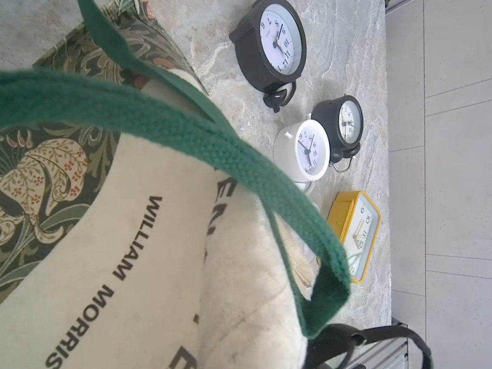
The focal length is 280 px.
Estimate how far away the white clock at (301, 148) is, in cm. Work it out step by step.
Physical size ≈ 9.5 cm
Endpoints: (284, 128), (323, 174)
Size in the image = √((323 − 284)² + (174 − 128)²) = 60 px
Depth = focal length × physical size ÷ size in the image = 280 × 9.5 ÷ 60 = 44.3 cm
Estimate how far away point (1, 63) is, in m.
0.251
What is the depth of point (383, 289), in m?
0.673
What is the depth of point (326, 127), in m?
0.477
